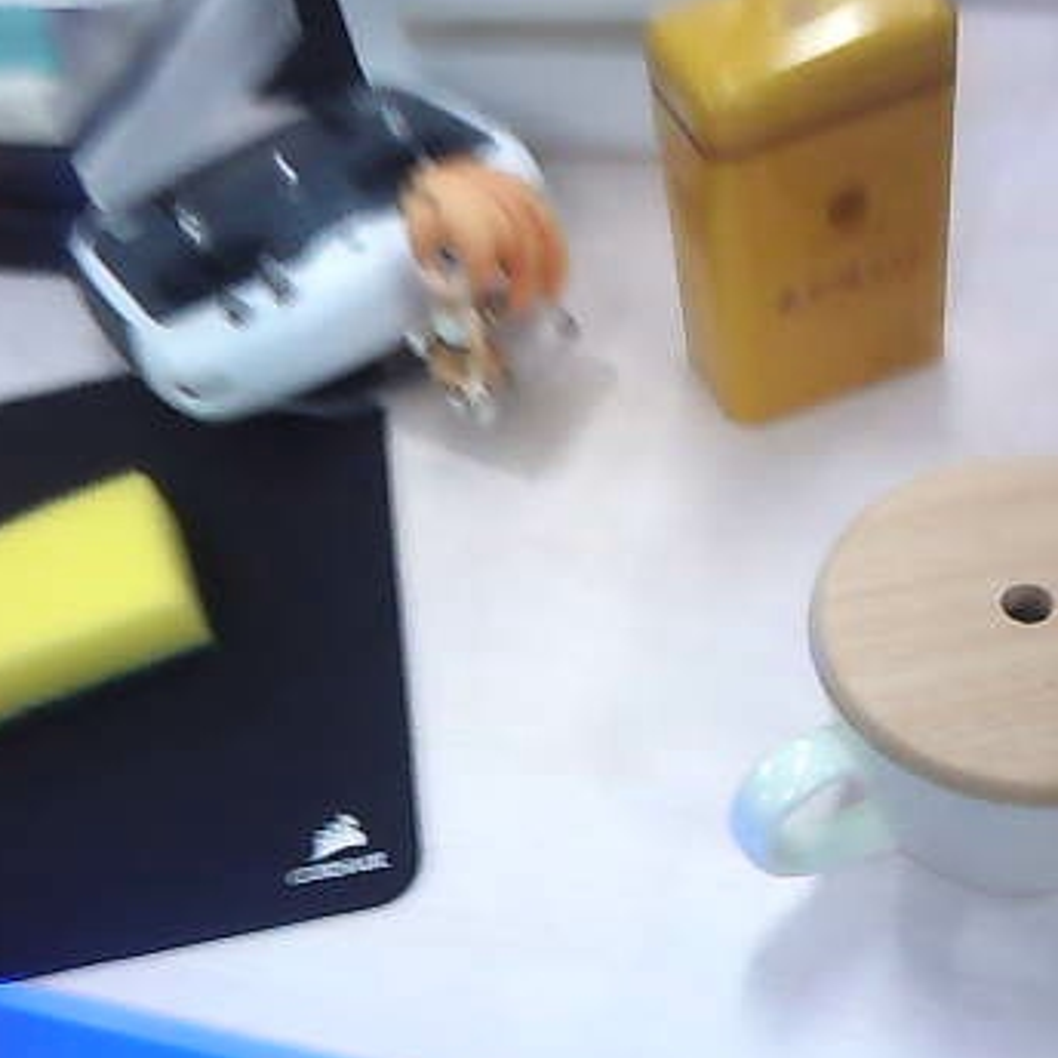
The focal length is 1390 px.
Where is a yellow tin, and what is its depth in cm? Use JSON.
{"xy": [804, 81], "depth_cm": 41.1}
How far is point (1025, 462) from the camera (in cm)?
36.8
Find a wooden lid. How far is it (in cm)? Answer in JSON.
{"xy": [1022, 635], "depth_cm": 33.8}
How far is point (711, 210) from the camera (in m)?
0.443
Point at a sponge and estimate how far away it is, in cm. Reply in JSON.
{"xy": [72, 595], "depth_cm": 46.8}
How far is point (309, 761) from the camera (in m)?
0.451
